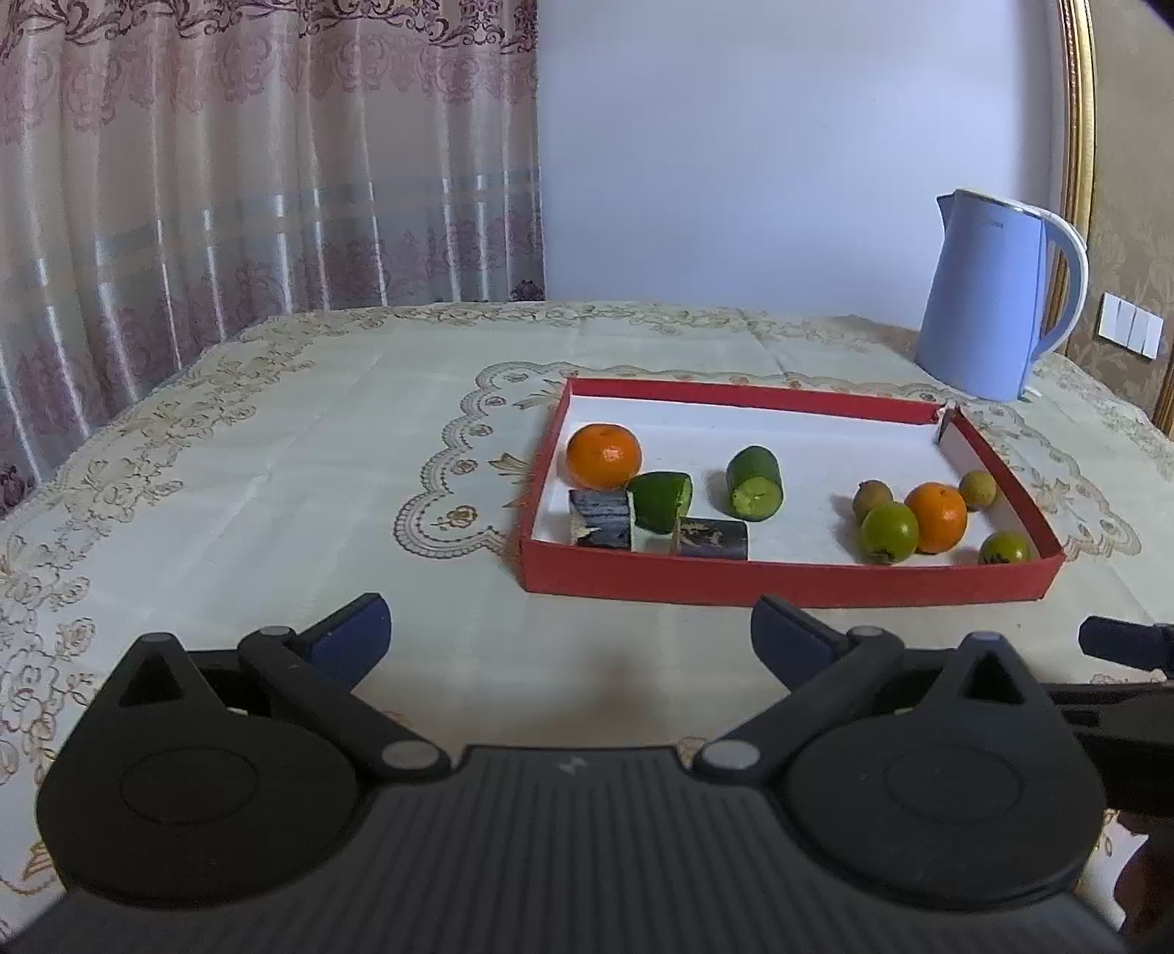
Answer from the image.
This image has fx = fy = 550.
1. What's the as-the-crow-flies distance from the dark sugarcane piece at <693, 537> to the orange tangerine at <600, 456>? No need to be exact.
approximately 91 mm
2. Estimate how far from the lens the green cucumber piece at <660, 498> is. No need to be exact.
approximately 281 mm
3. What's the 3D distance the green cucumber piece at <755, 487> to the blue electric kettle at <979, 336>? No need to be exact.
approximately 417 mm
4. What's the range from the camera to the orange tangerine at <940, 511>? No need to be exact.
approximately 260 mm
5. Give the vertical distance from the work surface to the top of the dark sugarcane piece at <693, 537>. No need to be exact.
approximately 34 mm
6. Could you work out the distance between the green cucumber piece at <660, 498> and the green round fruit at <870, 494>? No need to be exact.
approximately 130 mm
